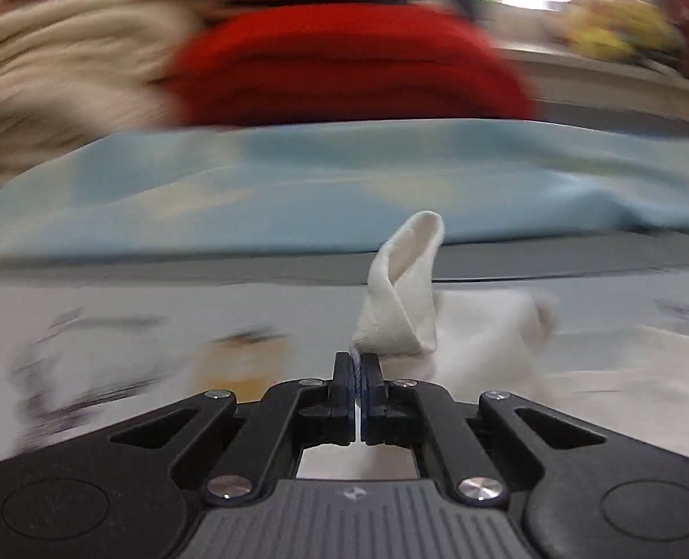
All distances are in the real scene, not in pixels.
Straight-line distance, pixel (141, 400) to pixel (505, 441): 289 mm.
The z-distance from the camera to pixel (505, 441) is 81 mm.
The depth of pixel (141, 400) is 292 mm.
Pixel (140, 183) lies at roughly 556 mm from the camera.
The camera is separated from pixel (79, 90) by 562 mm.
